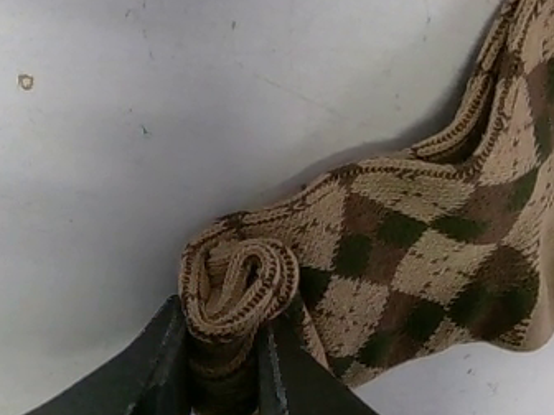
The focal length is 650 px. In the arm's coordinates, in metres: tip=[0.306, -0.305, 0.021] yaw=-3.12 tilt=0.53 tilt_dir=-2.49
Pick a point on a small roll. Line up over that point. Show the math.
Small roll: at (243, 284)
Going straight down, the gripper lands at: (229, 313)
Error right in the image ≈ 0.002 m
Error up in the image ≈ 0.012 m
Image right, in the arm's axes = (cos(yaw), sin(yaw)) = (cos(-3.12), sin(-3.12)) = (-1.000, -0.022)
Image up, in the arm's axes = (-sin(yaw), cos(yaw)) = (0.022, -1.000)
Move = error right × image right + error up × image up = 0.002 × (-1.000, -0.022) + 0.012 × (0.022, -1.000) = (-0.002, -0.012) m
Goal = tip + move = (0.306, -0.305) + (-0.002, -0.012) = (0.304, -0.317) m
Distance to move = √((-0.002)² + (-0.012)²) = 0.012 m
Lined up already (within 0.02 m)? 0.012 < 0.02, so yes
